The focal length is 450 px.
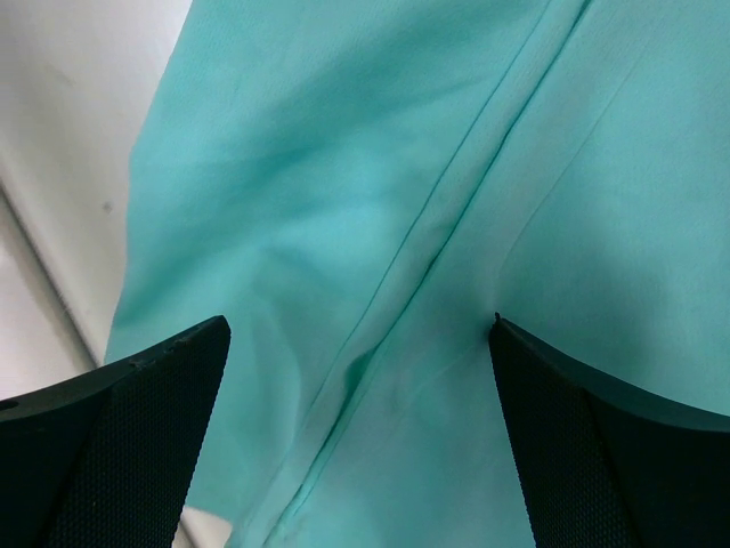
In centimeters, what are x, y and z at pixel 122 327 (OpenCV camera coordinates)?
(-10.5, 2.3, 18.4)

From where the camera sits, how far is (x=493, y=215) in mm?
136

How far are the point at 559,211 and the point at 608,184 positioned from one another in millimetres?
15

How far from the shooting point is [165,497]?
4.19 inches

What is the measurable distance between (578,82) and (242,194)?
109mm

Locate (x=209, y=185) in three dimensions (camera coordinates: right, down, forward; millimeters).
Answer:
(-56, -29, 152)

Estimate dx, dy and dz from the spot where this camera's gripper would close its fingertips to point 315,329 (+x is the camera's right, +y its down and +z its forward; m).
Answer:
(-0.016, 0.002, 0.012)

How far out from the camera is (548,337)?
0.473 feet

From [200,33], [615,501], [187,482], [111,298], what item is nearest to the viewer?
[615,501]

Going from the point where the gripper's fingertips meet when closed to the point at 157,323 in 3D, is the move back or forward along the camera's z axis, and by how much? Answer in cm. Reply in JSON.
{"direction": "forward", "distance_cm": 2.9}

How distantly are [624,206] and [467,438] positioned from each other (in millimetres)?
95

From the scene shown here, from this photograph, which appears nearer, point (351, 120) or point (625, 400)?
point (625, 400)

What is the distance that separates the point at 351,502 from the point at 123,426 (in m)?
0.111

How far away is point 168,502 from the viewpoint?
4.25 inches

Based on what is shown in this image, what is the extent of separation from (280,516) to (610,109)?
18.9 cm

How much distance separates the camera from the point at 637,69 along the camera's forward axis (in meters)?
0.118

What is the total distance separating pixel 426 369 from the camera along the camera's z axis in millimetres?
157

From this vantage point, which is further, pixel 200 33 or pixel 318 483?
pixel 318 483

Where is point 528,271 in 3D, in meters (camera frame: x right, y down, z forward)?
(0.049, 0.000, 0.141)

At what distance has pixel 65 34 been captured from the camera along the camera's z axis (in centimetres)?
15.8

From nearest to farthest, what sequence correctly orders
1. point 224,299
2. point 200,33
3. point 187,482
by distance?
point 187,482 < point 200,33 < point 224,299

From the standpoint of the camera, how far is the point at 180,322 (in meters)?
0.175

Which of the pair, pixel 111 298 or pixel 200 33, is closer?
pixel 200 33

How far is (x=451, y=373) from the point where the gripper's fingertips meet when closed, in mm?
37

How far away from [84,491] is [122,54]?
0.143 m

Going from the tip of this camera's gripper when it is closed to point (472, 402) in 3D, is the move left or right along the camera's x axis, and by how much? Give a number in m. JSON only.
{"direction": "right", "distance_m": 0.040}

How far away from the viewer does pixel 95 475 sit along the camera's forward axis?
8.0 centimetres
